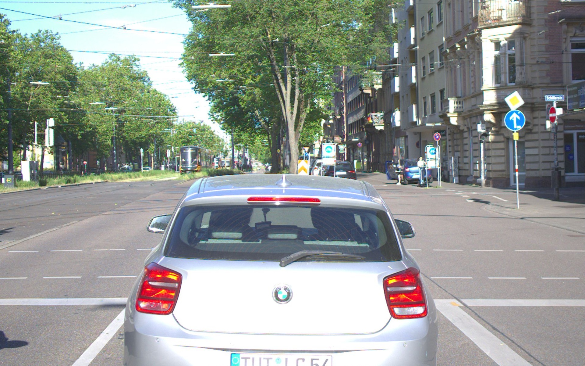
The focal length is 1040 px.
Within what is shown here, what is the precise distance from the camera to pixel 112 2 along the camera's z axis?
4300 cm

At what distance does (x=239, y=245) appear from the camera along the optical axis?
580 cm

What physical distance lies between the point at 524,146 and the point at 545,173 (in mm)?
1900

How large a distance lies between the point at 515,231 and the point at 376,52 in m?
46.5

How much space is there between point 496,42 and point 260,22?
18.0m

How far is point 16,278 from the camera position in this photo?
519 inches

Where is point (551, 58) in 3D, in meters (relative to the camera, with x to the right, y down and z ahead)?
(12.26, -5.63, 49.12)

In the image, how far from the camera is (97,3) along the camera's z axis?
141ft

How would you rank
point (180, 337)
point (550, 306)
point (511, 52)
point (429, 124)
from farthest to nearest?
point (429, 124)
point (511, 52)
point (550, 306)
point (180, 337)

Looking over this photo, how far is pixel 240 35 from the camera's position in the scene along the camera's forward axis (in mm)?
63429

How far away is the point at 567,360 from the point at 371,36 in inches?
2208

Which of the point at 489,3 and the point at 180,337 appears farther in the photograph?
the point at 489,3

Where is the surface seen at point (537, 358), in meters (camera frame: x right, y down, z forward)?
(1.94, 1.39, 8.17)

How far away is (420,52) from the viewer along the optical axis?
78.7 m

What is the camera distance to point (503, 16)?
5012cm

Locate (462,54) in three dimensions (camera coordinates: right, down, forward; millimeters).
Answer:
(9901, -7107, 60025)

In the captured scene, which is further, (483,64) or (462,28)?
(462,28)

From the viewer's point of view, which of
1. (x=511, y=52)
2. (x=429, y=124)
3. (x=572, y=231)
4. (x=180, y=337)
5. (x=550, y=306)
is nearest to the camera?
(x=180, y=337)

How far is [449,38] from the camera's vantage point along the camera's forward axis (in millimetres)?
65437

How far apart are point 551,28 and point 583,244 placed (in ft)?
105

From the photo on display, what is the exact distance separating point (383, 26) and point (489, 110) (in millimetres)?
18299

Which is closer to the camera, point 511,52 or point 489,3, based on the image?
point 511,52

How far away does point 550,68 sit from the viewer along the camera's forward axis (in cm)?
4910
